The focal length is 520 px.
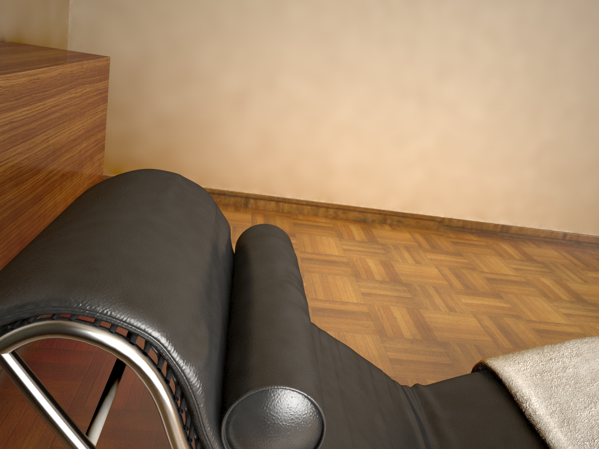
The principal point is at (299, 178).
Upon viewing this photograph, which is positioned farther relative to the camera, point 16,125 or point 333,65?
point 333,65

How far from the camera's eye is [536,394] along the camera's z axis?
1.15 metres

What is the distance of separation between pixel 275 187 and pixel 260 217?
24 cm

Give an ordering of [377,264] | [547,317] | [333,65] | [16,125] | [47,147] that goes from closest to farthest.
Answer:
[16,125] → [47,147] → [547,317] → [377,264] → [333,65]

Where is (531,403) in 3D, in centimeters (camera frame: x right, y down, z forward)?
(50, 49, 112)

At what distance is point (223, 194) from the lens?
334cm

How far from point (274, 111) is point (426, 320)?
158 cm

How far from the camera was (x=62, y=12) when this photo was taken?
2863 millimetres

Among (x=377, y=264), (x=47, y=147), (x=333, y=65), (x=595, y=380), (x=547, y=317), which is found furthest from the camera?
(x=333, y=65)

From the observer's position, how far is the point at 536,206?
141 inches

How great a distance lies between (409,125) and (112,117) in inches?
73.3

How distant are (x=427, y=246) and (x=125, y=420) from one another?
2.19 m

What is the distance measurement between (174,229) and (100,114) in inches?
64.5

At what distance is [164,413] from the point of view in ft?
1.95

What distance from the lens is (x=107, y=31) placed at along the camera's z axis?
3017 millimetres

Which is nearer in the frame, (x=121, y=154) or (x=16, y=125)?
(x=16, y=125)

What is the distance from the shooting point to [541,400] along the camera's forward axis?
1133 mm

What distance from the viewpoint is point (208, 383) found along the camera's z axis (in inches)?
24.4

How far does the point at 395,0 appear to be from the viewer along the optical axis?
10.2 feet

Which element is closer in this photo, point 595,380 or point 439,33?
point 595,380

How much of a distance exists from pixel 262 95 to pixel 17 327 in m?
2.72

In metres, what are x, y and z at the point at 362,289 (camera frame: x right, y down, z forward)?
(0.31, 0.54, 2.49)

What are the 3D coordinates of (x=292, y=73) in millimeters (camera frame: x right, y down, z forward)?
(-45, -641, 3180)
